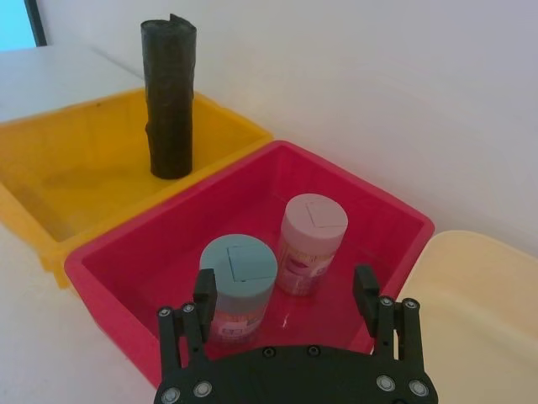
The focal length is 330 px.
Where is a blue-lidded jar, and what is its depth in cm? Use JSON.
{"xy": [237, 281], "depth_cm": 19.5}
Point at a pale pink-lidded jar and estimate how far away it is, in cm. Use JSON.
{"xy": [313, 240], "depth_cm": 23.7}
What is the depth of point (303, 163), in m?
0.337
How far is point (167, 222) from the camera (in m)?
0.256
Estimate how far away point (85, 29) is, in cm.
57.2
